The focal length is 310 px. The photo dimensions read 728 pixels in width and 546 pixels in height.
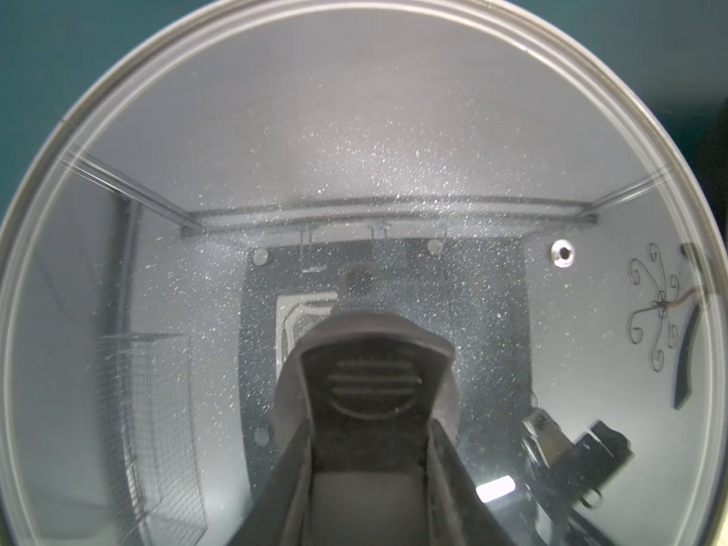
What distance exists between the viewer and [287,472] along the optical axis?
7.4 centimetres

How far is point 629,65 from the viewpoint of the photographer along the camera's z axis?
0.210m

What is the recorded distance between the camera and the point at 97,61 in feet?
0.682

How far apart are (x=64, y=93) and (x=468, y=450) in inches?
13.34

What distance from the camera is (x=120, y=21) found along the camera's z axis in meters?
0.207

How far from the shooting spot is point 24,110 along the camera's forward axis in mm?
209

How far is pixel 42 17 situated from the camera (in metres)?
0.207

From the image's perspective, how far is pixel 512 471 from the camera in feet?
0.466

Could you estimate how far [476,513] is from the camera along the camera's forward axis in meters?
0.064

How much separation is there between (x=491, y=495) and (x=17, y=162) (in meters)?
0.350

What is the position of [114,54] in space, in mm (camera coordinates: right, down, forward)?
(-171, -140, 208)

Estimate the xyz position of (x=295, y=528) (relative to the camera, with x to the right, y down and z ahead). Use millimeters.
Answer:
(-15, 53, 69)

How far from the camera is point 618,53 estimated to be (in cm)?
21.0

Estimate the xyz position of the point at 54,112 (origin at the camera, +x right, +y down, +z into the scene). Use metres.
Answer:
(-0.212, -0.103, 0.209)
